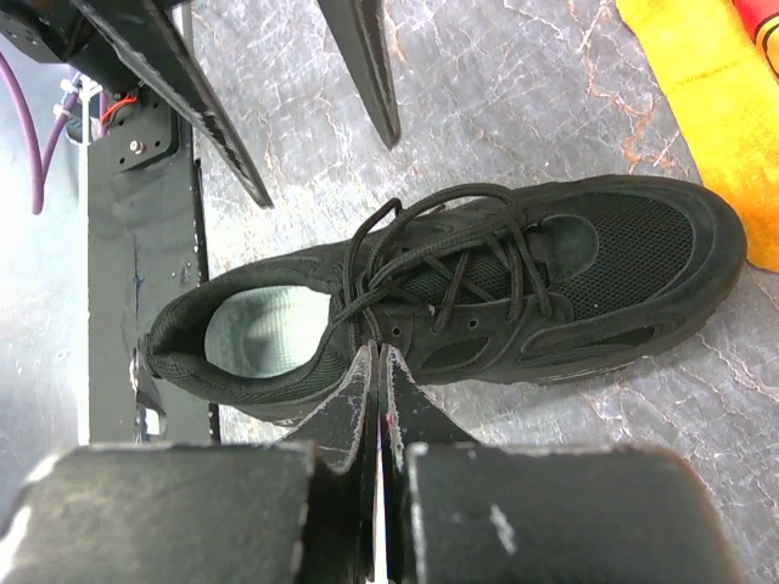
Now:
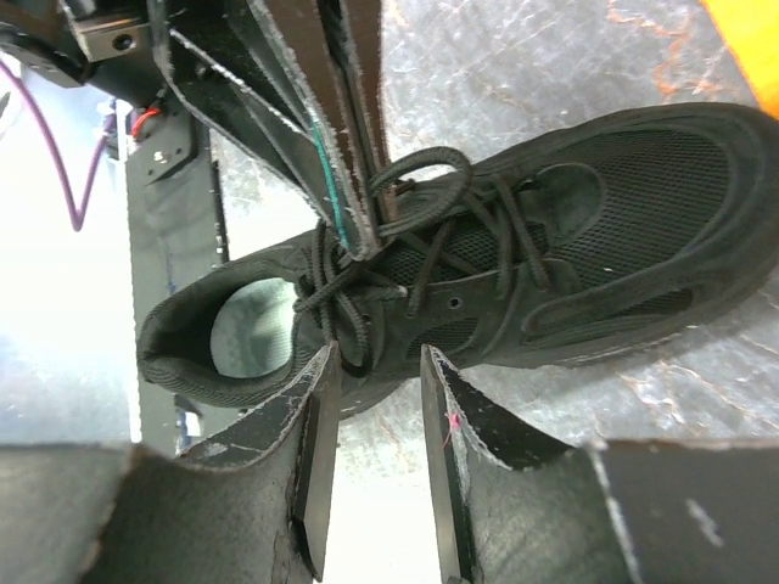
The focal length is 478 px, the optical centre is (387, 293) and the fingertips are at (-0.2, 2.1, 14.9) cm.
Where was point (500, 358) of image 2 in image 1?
[490, 373]
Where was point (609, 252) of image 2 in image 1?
[598, 292]
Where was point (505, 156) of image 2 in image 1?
[510, 199]
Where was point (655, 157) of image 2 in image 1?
[637, 218]
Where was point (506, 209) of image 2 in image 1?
[518, 247]
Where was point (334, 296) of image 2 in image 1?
[363, 308]
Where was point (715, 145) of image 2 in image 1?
[682, 215]
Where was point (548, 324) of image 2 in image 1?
[541, 347]
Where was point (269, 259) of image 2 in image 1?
[292, 268]
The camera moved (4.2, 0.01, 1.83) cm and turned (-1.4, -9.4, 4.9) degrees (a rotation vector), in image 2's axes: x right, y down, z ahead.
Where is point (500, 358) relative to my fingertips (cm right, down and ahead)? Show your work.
In image 1: (490, 373)
Lens distortion: small
With the camera's turn undone = (490, 373) rotated by (1.4, 9.4, -4.9) degrees = (582, 352)
Shift in x = 582 - 500 = 82 px
Pixels from centre = 582 - 387 = 195 px
Depth = (focal length * move right - pixels from centre * move ahead) / shift = (478 * 4.2 - 195 * 1.83) / 82 = (2007.6 - 356.85) / 82 = 1650.75 / 82 = 20.1 cm
Right of the camera = (x - centre x) * depth / focal length = (500 - 387) * 20.1 / 478 = 4.8 cm
Down from the camera = (y - centre y) * depth / focal length = (358 - 293) * 20.1 / 478 = 2.7 cm
Offset = (right, down, depth) - fingertips = (4.8, 2.7, 20.1) - (-0.2, 2.1, 14.9) = (5.0, 0.6, 5.2) cm
Would closing now pinch that exact spot? no
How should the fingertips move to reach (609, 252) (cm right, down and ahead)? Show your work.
In image 1: (598, 292)
Lens distortion: small
With the camera's turn undone = (598, 292) rotated by (1.4, 9.4, -4.9) degrees = (699, 256)
Shift in x = 699 - 609 = 90 px
Pixels from centre = 699 - 387 = 312 px
Depth = (focal length * move right - pixels from centre * move ahead) / shift = (478 * 4.2 - 312 * 1.83) / 90 = (2007.6 - 570.96) / 90 = 1436.64 / 90 = 16.0 cm
Right of the camera = (x - centre x) * depth / focal length = (609 - 387) * 16.0 / 478 = 7.4 cm
Down from the camera = (y - centre y) * depth / focal length = (252 - 293) * 16.0 / 478 = -1.4 cm
Offset = (right, down, depth) - fingertips = (7.4, -1.4, 16.0) - (-0.2, 2.1, 14.9) = (7.6, -3.5, 1.1) cm
Would closing now pinch that exact spot? no
